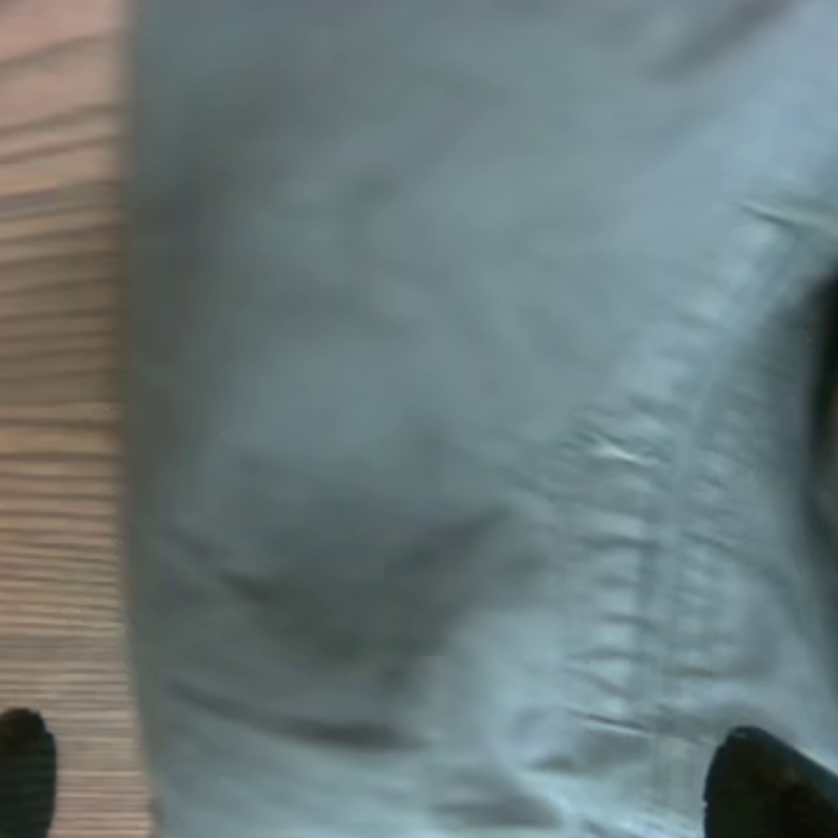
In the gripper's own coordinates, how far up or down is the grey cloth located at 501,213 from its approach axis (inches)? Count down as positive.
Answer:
-1.4
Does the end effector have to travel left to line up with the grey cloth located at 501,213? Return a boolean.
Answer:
false
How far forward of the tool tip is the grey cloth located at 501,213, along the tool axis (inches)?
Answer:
5.8
